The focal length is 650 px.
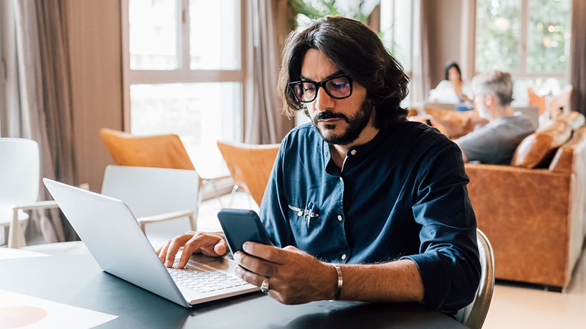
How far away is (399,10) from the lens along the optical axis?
34.5 ft

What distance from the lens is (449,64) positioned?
868 centimetres

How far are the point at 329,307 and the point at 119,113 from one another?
11.9ft

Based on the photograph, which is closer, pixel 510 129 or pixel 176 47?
pixel 510 129

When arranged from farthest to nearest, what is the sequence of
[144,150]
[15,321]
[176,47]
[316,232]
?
[176,47] > [144,150] > [316,232] > [15,321]

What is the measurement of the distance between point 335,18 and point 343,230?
52cm

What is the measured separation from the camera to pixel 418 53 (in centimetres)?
1063

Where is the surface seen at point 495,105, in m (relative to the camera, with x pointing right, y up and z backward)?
(1.27, 0.37, -4.06)

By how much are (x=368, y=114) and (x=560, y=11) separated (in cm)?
1038

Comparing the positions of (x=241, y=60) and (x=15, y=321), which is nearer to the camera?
(x=15, y=321)

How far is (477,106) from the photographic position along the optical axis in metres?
4.28

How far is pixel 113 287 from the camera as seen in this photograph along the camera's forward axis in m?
1.28

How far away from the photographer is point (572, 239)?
3.62 metres

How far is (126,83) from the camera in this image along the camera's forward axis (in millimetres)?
4537

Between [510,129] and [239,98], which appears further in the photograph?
[239,98]

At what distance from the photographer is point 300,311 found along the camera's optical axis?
1.13 meters

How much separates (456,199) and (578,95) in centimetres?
1022

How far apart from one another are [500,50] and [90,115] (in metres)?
8.63

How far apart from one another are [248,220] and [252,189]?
282 cm

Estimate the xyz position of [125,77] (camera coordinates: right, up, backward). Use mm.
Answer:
(-1168, 607, -4541)

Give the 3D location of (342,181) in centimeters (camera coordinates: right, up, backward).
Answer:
(12, -4, -156)

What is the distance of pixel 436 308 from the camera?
1.23m

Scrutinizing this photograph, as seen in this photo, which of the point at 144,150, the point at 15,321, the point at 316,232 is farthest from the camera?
the point at 144,150
